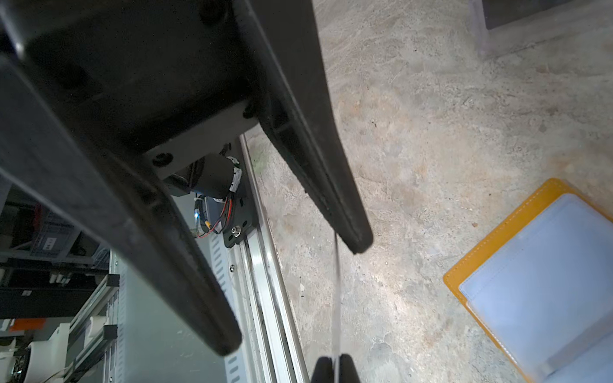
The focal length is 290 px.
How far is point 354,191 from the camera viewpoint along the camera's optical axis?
0.08m

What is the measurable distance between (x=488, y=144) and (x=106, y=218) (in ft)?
0.84

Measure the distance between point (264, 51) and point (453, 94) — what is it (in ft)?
0.78

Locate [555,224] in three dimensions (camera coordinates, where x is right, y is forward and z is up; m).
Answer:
(0.165, 0.179, -0.020)

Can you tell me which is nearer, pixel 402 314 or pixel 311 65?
pixel 311 65

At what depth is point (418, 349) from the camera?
22.7 centimetres

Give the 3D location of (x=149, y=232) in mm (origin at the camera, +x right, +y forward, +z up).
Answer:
(-35, 68, -9)

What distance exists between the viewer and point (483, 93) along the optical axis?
243 mm

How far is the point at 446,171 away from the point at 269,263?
0.786 feet

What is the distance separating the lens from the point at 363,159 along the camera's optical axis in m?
0.32

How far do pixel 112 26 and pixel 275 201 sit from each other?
0.33 m

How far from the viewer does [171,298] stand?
0.228 ft

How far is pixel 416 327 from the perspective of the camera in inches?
9.16

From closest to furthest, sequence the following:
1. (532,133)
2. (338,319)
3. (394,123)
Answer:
(532,133)
(338,319)
(394,123)

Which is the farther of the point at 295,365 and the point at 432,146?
the point at 295,365

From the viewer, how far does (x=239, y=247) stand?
428 millimetres

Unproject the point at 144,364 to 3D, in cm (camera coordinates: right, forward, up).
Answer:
(-29.4, 54.3, -29.7)

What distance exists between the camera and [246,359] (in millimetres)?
359

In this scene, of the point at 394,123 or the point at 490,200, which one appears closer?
the point at 490,200

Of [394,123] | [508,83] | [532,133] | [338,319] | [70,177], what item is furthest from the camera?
[394,123]

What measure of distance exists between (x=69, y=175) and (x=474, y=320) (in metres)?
0.24

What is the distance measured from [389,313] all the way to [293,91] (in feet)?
0.75

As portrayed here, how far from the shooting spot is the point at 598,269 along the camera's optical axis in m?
0.16
